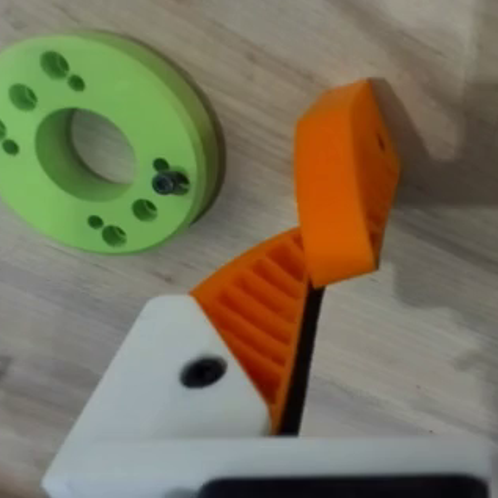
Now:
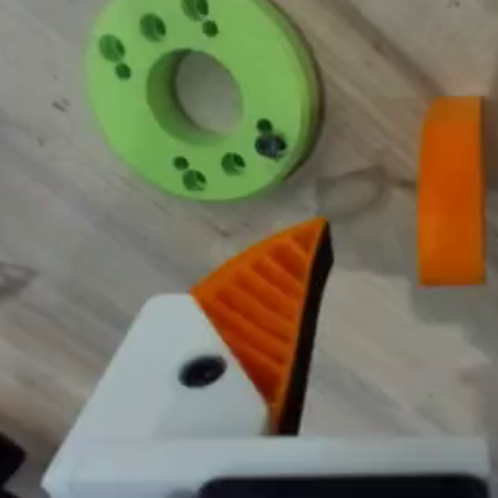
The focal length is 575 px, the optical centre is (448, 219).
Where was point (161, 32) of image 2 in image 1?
[33, 98]
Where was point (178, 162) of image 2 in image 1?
[92, 221]
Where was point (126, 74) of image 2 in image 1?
[14, 149]
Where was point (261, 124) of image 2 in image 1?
[157, 164]
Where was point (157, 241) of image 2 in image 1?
[109, 301]
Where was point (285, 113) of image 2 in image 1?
[176, 147]
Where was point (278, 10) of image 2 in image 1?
[144, 46]
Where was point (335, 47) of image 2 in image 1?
[211, 68]
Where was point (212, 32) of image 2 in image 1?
[79, 85]
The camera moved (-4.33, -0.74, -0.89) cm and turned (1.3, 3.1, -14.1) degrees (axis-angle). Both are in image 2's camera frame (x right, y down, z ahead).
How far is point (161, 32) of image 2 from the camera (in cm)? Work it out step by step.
Match in image 1: (33, 98)
Lens distortion: small
Corrected for the turn = (33, 98) rotated by (-1.3, -3.1, 14.1) degrees = (30, 3)
Disparity in x = 30 − 161 = -131 px
Pixels from centre = 30 − 448 = -418 px
Depth = (focal length × move right − pixels from centre × move ahead) ÷ disparity = (575 × (-4.33) − (-418) × (-0.89)) ÷ (-131) = (-2489.75 − 372.02) ÷ (-131) = -2861.77 ÷ (-131) = 21.8 cm
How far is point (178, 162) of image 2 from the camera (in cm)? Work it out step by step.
Match in image 1: (92, 221)
Lens distortion: small
Corrected for the turn = (92, 221) rotated by (-1.3, -3.1, 14.1) degrees = (57, 141)
Disparity in x = 57 − 178 = -121 px
Pixels from centre = 57 − 448 = -391 px
Depth = (focal length × move right − pixels from centre × move ahead) ÷ disparity = (575 × (-4.33) − (-391) × (-0.89)) ÷ (-121) = (-2489.75 − 347.99) ÷ (-121) = -2837.74 ÷ (-121) = 23.5 cm
